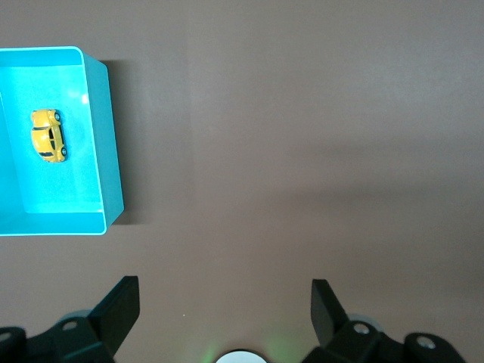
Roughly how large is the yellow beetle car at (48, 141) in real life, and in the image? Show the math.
Physical size ~ 10.2 cm
Edges: (42, 109), (52, 161)
Apparent size = sqrt((52 - 42)**2 + (161 - 109)**2) = 53 px
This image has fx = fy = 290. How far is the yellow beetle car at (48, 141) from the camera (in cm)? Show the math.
Distance from the camera = focal length * physical size / apparent size = 290 * 10.2 / 53 = 55.8 cm
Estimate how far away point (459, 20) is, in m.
0.530
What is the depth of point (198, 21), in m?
0.539
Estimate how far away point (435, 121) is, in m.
0.572
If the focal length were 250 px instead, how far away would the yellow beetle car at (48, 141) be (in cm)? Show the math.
Distance from the camera = focal length * physical size / apparent size = 250 * 10.2 / 53 = 48.1 cm
